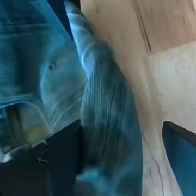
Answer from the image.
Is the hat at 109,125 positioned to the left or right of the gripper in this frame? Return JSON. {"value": "left"}
